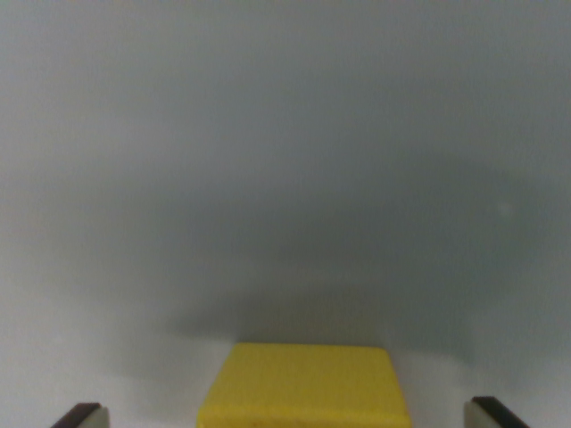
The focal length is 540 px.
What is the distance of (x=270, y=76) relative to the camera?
0.480ft

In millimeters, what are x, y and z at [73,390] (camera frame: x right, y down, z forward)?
(-62, 49, 159)

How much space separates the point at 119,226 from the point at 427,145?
8.7 cm

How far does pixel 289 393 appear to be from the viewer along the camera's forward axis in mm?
116

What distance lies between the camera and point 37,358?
15.8 cm

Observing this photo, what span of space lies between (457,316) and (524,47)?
2.85 inches

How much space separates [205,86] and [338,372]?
0.082 metres

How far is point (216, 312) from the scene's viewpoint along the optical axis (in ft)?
0.504

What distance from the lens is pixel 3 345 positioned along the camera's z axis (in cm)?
15.9

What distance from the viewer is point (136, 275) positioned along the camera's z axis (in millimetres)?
154

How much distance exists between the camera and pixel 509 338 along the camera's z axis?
0.488ft

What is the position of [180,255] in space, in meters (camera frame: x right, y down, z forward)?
(-0.030, 0.010, 0.153)

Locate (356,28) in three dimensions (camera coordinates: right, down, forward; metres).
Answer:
(0.018, -0.050, 0.144)

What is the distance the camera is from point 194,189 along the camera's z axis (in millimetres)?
151

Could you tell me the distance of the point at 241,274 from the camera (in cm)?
15.2

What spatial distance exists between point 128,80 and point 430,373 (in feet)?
0.378

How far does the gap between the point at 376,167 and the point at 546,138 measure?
0.044 metres

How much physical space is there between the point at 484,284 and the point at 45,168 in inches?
4.90
